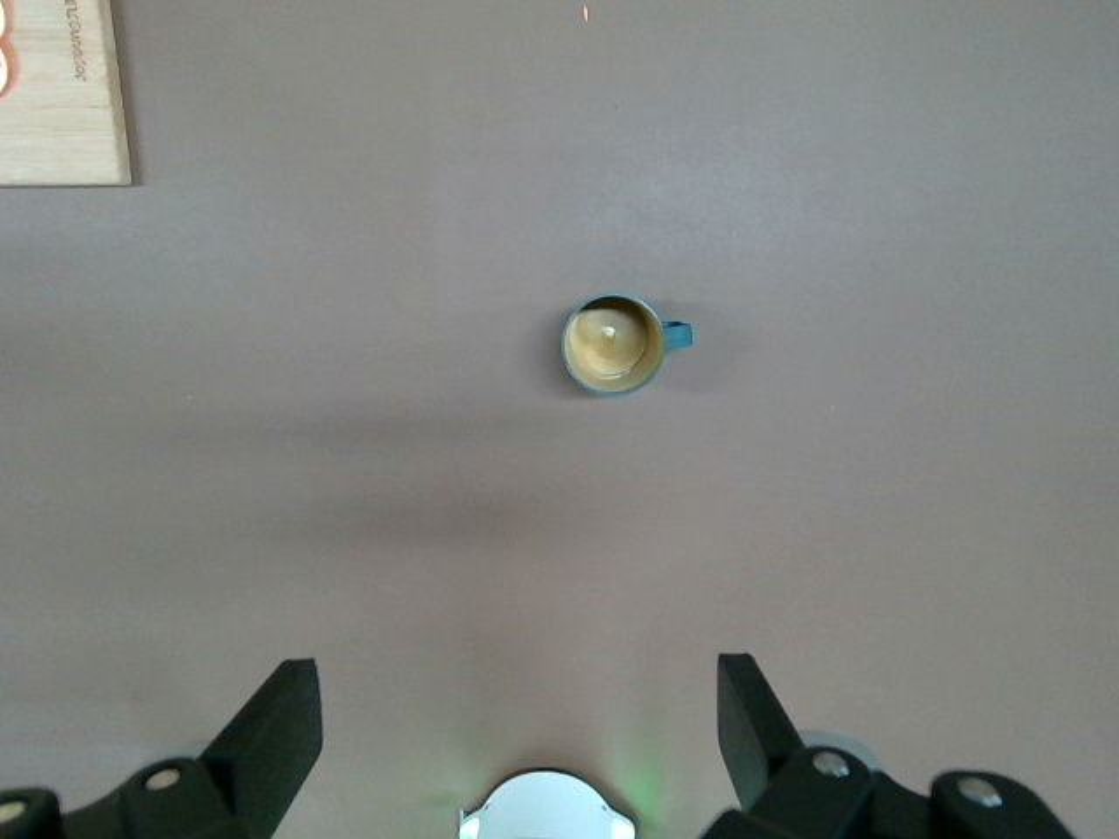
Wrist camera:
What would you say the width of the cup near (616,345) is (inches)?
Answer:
3.6
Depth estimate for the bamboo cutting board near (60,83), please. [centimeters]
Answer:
59.4
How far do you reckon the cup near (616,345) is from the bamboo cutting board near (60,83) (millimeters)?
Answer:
546
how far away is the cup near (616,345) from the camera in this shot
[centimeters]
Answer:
62.5
